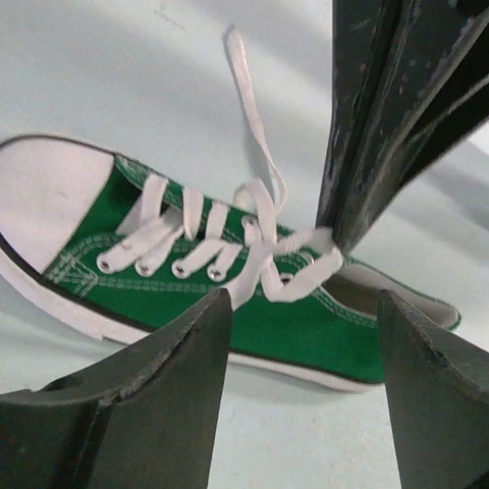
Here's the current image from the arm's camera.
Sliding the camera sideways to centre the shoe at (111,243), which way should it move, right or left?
left
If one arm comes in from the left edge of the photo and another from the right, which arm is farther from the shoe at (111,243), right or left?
right
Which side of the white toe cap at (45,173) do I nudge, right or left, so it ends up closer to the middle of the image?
left
